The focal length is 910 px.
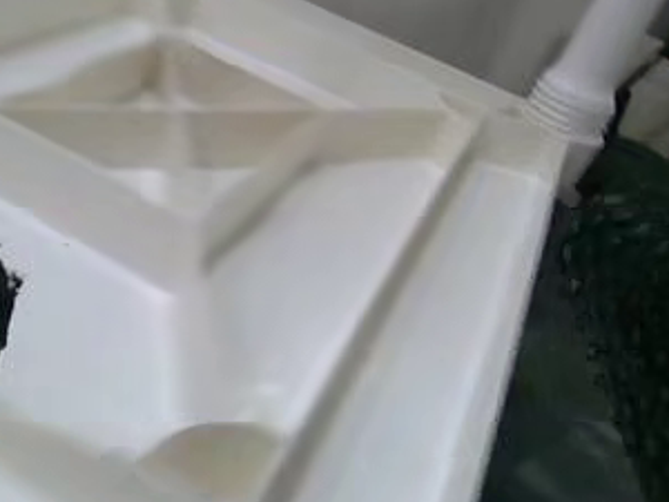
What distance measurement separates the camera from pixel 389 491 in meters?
0.289

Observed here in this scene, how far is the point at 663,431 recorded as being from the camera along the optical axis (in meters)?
0.085

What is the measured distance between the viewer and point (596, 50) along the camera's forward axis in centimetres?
62.5

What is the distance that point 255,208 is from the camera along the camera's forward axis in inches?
16.39

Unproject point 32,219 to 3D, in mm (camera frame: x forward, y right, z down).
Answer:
(335, -115, -12)

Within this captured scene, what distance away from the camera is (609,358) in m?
0.094

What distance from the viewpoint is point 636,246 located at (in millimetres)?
93

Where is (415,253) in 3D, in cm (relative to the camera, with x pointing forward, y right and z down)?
(44.4, 3.7, 0.0)

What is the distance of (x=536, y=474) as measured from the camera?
0.364 metres

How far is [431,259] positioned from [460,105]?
201 mm

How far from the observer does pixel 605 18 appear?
618 millimetres

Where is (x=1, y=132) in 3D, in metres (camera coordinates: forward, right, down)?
(0.351, -0.135, -0.048)

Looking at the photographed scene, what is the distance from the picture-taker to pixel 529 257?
0.449 meters
